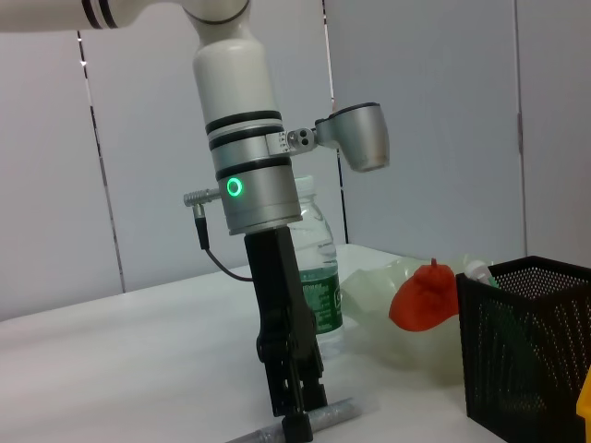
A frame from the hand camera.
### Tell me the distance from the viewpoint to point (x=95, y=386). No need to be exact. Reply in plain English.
I'd say 548 mm.

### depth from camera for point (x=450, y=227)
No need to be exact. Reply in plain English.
It's 801 mm away.

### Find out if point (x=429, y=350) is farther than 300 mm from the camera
Yes

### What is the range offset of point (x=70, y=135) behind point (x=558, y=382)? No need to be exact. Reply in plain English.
494 mm farther.

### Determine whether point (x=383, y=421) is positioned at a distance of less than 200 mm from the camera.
No

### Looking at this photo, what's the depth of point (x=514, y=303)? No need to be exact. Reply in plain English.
Approximately 348 mm.

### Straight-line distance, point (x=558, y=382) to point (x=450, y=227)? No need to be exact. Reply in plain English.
460 mm or so.

